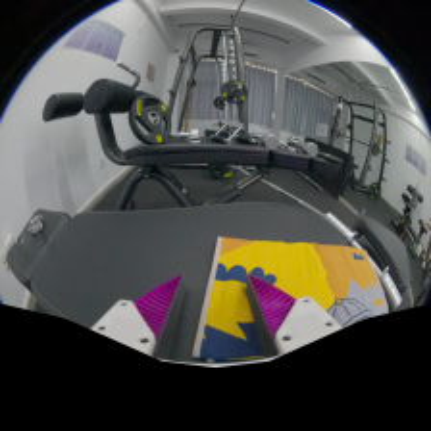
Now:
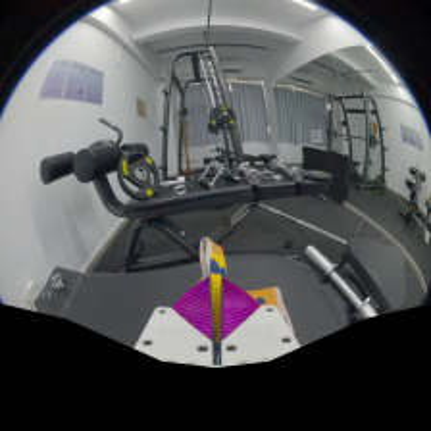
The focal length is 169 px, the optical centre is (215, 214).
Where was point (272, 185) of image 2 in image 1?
[288, 154]
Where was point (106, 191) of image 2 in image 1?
[108, 137]
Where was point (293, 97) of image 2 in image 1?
[303, 91]
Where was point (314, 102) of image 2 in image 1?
[323, 101]
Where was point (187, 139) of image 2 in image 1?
[189, 111]
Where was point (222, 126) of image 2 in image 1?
[232, 99]
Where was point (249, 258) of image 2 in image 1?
[281, 207]
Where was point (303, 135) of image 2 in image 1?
[306, 128]
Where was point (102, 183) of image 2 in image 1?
[106, 128]
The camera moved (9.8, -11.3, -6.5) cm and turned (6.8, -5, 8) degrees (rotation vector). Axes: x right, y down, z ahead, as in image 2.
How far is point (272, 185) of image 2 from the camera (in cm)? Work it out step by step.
Match in image 1: (288, 154)
Lens distortion: too large to triangulate
Depth: about 78.8 cm
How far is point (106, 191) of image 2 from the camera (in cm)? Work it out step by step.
Match in image 1: (108, 137)
Lens distortion: too large to triangulate
Depth: about 83.2 cm
